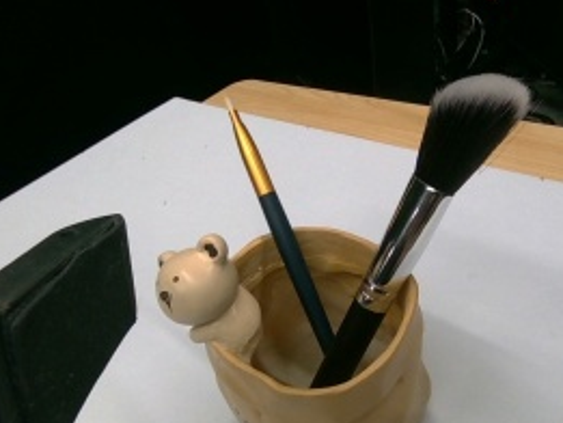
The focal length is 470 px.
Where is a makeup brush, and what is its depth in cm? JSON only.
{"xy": [479, 106], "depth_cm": 12.8}
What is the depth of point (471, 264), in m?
0.256
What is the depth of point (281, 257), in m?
0.192
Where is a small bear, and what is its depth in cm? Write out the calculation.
Location: (206, 303)
Opposite edges: (180, 251), (233, 350)
Apparent size = √((233 - 180)² + (350 - 251)²) = 112 px
Real size ≈ 3.6 cm
Depth = focal length · real size / apparent size = 470 · 3.6 / 112 = 15.1 cm
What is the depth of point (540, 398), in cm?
19.3
